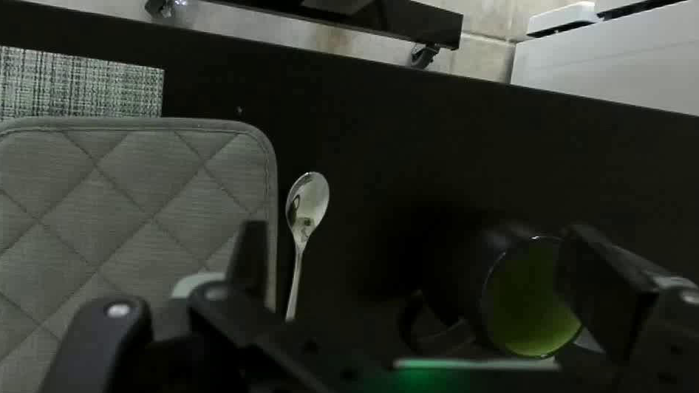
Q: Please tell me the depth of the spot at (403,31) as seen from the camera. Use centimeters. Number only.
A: 110.5
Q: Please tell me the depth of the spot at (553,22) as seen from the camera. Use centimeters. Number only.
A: 124.5
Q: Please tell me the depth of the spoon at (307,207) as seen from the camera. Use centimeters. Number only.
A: 42.1
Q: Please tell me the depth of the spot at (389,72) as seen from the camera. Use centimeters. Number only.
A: 43.7
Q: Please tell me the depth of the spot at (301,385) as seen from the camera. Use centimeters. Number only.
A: 8.3
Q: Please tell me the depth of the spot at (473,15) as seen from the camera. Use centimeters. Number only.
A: 130.0
